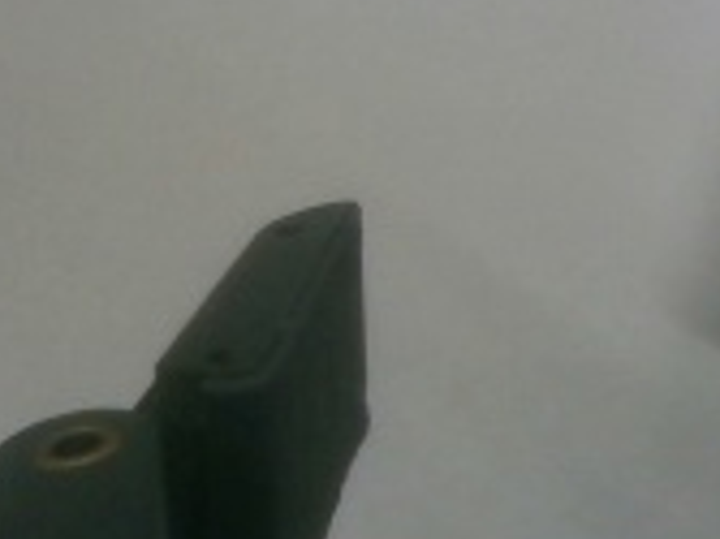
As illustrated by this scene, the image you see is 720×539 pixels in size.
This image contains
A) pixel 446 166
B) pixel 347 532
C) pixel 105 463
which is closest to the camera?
pixel 105 463

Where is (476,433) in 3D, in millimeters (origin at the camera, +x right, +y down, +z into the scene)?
(23, 32, 183)

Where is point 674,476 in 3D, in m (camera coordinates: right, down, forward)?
(0.059, 0.039, 0.171)

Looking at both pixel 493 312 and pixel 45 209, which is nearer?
pixel 493 312

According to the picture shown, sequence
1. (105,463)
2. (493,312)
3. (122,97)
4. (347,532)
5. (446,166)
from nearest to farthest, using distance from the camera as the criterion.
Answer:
(105,463), (347,532), (493,312), (446,166), (122,97)

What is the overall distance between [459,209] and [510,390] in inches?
1.94

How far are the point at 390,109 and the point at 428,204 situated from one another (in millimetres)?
34

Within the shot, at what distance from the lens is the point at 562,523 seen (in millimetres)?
170

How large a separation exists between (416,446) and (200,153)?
0.325 feet

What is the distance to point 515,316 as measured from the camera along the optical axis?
19.8 cm

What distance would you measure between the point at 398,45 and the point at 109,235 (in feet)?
0.30

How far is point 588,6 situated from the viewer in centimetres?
25.5

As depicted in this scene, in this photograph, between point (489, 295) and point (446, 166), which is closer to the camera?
point (489, 295)

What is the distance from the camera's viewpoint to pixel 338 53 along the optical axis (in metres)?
0.26

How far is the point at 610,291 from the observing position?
198 millimetres

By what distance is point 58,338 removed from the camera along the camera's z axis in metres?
0.21

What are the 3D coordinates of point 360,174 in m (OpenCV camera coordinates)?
(0.001, -0.023, 0.229)

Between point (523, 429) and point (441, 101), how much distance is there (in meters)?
0.10

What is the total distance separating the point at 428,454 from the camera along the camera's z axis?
18.2cm

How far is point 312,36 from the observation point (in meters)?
0.26

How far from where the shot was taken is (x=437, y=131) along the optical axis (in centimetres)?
23.4

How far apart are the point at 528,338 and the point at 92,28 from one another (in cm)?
16.2

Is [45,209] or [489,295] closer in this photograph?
[489,295]
